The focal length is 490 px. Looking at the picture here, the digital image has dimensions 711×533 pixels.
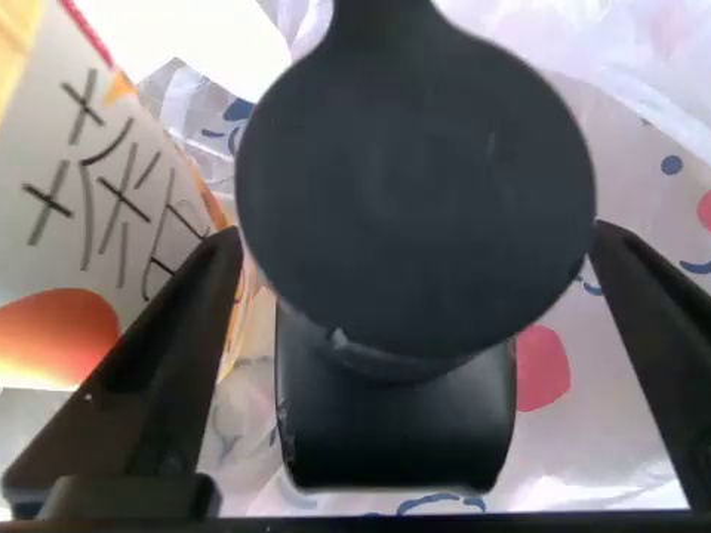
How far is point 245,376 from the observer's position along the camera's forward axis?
171mm

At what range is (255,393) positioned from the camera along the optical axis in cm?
16.8

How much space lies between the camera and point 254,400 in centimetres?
16.7

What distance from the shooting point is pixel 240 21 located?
0.182 m

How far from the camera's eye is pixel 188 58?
0.202 meters

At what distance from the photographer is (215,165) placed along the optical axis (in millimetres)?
202

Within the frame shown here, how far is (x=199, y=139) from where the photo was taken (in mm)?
202
